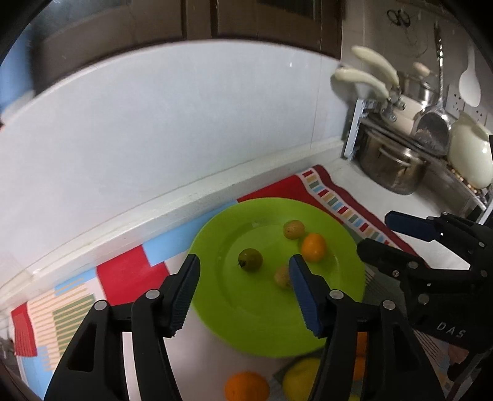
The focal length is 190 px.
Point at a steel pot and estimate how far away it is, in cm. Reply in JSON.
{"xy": [390, 163], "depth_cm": 31.1}
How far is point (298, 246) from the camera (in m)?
0.245
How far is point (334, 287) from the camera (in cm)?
19.6
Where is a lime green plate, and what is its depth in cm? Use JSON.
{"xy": [246, 321], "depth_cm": 17.2}
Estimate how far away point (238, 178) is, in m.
0.291
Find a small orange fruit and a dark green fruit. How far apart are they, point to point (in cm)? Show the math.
Small orange fruit: at (313, 247), depth: about 21.9 cm
Dark green fruit: at (250, 260), depth: about 20.9 cm
Difference in the image plane: about 7.9 cm
Depth difference = 21.9 - 20.9 = 1.0 cm
Straight-line distance = sqrt(difference in the image plane^2 + depth difference^2) = sqrt(7.9^2 + 1.0^2) = 8.0 cm
